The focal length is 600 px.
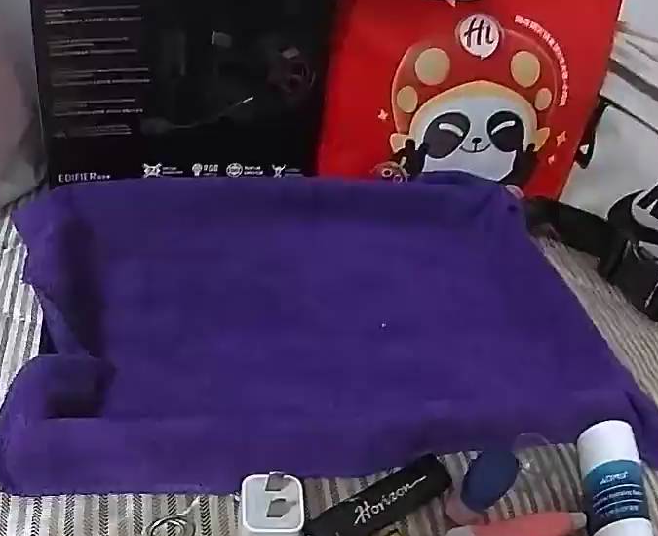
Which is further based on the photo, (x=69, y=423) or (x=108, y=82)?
(x=108, y=82)

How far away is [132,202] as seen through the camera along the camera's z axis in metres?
0.385

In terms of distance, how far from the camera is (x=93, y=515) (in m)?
0.236

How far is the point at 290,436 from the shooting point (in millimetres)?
256

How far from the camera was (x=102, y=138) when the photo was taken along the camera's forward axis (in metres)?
0.410

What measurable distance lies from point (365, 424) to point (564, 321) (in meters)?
0.186

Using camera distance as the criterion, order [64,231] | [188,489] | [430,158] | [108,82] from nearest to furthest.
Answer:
[188,489] → [64,231] → [108,82] → [430,158]

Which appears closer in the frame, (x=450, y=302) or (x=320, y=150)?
(x=450, y=302)

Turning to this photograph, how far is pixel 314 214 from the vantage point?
0.428m

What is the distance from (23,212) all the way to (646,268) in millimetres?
475

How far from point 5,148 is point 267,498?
31.1 centimetres

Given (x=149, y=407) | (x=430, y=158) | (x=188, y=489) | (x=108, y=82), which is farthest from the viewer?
(x=430, y=158)

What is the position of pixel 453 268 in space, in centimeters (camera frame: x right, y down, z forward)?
(9.2, -0.2, 43.2)

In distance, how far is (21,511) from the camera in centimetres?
22.8

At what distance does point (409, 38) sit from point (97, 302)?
28.1 cm

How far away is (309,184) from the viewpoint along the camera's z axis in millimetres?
424

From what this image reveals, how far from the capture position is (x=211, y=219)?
0.405 metres

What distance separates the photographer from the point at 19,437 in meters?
0.226

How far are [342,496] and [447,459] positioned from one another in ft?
0.210

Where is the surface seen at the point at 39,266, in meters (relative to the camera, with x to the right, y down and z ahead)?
(-0.160, -0.005, 0.307)

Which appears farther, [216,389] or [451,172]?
[451,172]

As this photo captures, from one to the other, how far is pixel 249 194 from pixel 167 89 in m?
0.096

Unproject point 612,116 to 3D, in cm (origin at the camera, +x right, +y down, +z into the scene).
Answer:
(25.7, -14.0, 48.0)
